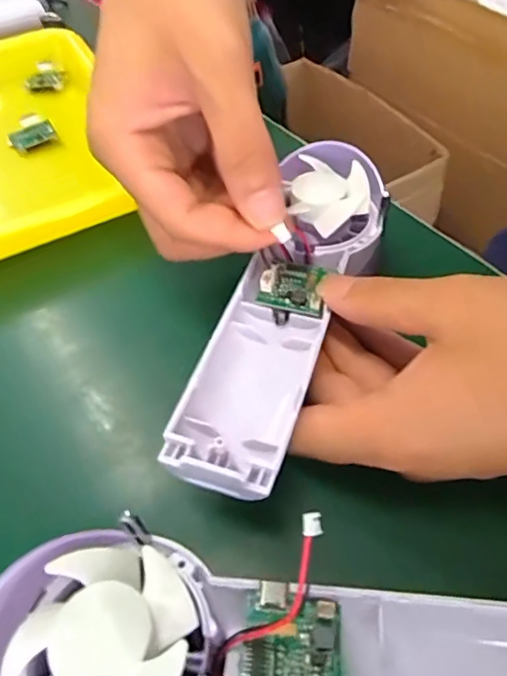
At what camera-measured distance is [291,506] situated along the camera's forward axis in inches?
8.22

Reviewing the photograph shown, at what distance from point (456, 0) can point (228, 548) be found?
104.7cm

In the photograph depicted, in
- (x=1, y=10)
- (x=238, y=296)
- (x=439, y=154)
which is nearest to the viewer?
(x=238, y=296)

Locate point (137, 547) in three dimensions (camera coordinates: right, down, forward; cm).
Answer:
(-3.7, 6.8, 16.7)

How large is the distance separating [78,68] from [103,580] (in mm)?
428

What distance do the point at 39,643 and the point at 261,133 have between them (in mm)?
175

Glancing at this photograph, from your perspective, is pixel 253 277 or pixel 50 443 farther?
pixel 50 443

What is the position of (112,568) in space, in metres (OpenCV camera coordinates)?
(-0.040, 0.066, 0.149)

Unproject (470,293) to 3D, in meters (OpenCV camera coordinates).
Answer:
(0.073, -0.015, 0.172)

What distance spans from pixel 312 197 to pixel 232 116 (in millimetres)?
66

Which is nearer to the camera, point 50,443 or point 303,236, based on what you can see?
point 303,236

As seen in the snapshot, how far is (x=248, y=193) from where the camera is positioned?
7.87 inches

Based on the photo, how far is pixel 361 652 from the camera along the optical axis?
14.6 cm

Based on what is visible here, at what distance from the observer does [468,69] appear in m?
0.95

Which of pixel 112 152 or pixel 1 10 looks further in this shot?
pixel 1 10

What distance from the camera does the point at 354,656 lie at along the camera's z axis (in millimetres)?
145

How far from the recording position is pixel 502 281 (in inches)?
6.70

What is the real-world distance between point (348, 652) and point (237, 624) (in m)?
0.04

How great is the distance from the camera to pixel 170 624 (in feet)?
0.47

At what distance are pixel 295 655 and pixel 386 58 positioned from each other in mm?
1151

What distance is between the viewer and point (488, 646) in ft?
0.48

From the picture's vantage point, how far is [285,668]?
143 millimetres

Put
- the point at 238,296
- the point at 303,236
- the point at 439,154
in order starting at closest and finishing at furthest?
the point at 238,296, the point at 303,236, the point at 439,154
